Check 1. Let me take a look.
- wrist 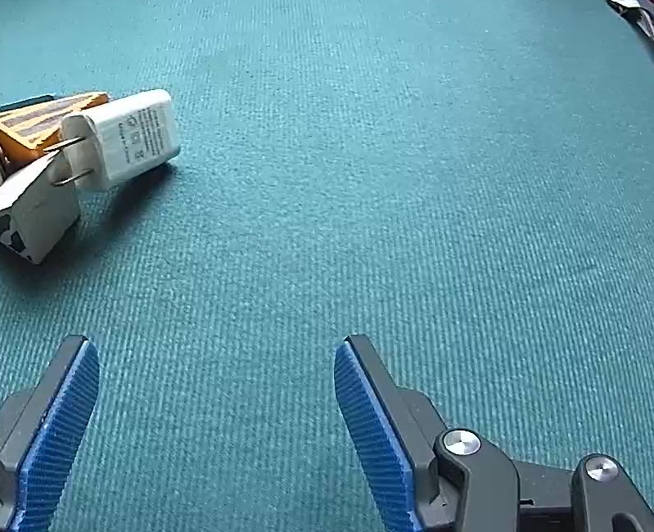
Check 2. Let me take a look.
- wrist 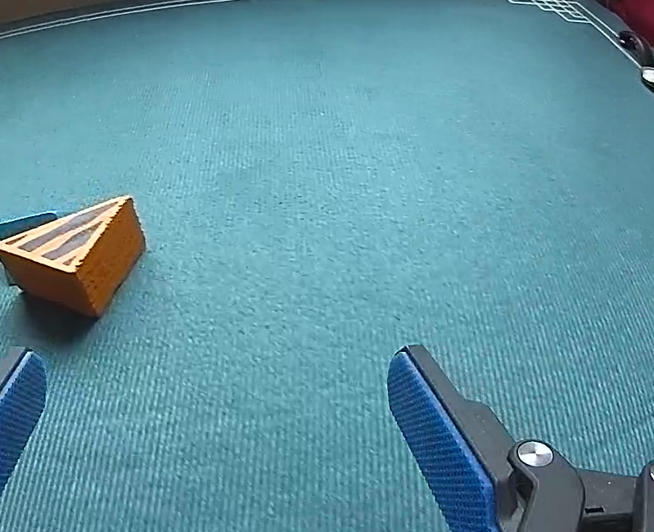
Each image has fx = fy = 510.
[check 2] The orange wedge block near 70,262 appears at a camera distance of 157 mm.
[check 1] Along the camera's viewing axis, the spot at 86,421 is 102 mm out.
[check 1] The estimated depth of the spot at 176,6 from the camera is 276 mm.
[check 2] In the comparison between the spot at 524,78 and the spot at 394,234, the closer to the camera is the spot at 394,234.
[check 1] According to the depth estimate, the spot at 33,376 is 148 mm from the camera.
